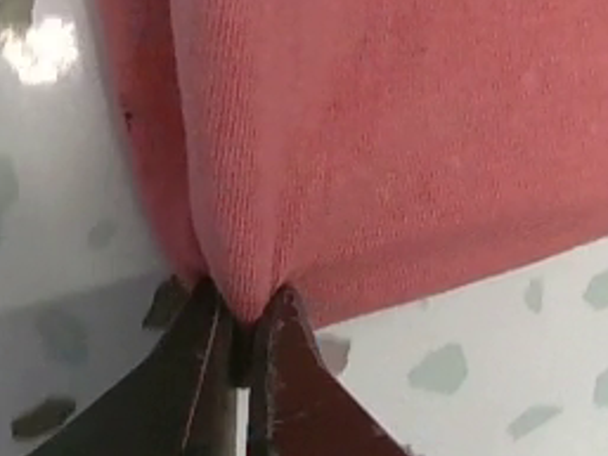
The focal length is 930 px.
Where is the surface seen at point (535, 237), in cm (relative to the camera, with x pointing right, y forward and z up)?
(4.3, 17.4, -0.2)

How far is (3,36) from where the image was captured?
12.3cm

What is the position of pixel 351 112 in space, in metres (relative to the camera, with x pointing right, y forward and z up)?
(0.007, 0.142, 0.018)

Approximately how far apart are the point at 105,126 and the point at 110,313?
0.101ft

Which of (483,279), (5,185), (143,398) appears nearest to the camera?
(143,398)

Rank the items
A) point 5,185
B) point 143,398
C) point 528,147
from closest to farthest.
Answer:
point 143,398 < point 5,185 < point 528,147

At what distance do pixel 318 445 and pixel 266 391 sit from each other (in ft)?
0.051

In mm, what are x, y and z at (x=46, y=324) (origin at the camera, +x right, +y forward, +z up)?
(-39, 142, -15)

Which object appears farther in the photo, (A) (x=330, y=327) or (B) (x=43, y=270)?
(A) (x=330, y=327)

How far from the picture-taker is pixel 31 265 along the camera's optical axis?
5.42 inches

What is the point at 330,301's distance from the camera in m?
0.156

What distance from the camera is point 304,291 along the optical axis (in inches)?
5.89

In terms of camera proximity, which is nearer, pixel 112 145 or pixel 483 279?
pixel 112 145

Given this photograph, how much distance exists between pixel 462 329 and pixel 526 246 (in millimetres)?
23

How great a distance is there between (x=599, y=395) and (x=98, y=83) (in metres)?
0.144

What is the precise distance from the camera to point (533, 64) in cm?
15.6

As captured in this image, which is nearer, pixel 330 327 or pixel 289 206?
pixel 289 206

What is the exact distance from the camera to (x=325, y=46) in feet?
0.444

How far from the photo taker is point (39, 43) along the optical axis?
0.413ft

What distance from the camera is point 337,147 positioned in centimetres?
14.3

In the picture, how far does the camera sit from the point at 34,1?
123 millimetres
